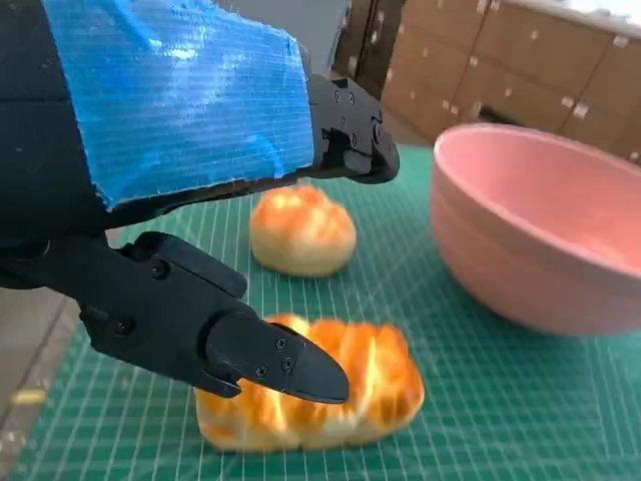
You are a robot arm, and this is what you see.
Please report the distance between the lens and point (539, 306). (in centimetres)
23cm.
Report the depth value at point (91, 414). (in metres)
0.19m.
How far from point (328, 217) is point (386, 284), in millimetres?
73mm.
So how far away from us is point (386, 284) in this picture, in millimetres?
304mm.
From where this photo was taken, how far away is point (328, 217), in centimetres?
28cm.
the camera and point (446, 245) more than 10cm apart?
Yes.
